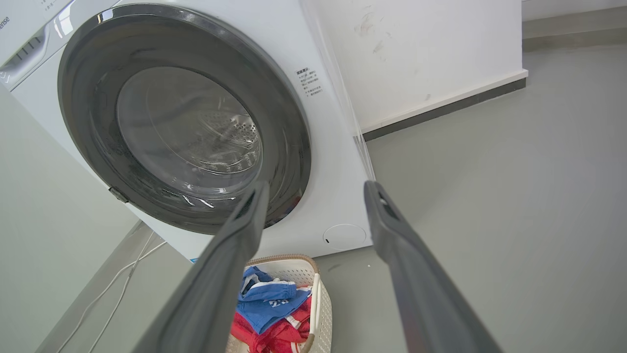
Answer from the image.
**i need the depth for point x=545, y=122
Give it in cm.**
75.4 cm

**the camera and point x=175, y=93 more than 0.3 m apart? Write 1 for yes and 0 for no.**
1

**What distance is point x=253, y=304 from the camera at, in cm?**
54.3 cm

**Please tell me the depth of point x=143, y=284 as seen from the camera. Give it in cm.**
100.6 cm

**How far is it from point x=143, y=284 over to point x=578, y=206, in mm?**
1470 mm

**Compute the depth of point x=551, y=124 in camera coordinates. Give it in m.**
0.739 m

